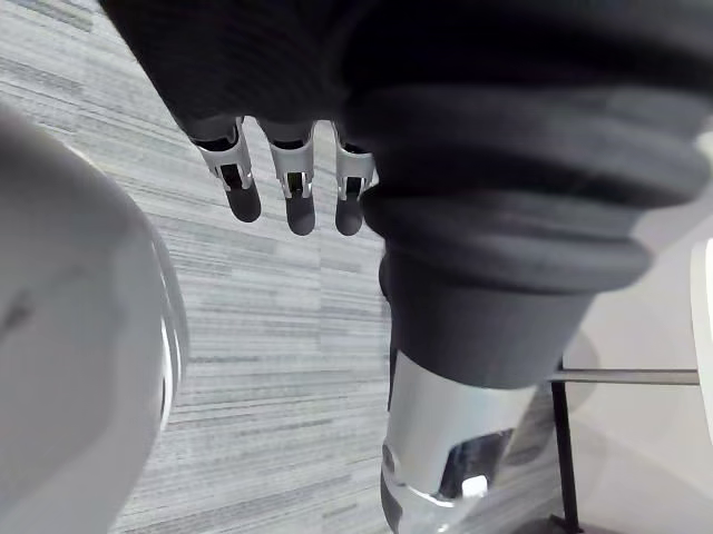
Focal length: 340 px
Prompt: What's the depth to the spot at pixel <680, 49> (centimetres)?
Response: 3.6

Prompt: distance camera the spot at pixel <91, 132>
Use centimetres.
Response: 49.5

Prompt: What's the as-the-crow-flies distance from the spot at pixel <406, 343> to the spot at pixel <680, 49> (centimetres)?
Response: 5.6

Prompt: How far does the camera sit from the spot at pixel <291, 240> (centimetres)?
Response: 68.3

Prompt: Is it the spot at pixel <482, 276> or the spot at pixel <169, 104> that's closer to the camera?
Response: spot at pixel <482, 276>

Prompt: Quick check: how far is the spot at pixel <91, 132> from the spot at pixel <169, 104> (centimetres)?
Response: 56.7

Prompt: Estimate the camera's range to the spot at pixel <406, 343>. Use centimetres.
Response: 6.7

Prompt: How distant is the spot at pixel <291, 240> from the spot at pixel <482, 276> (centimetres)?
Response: 65.6

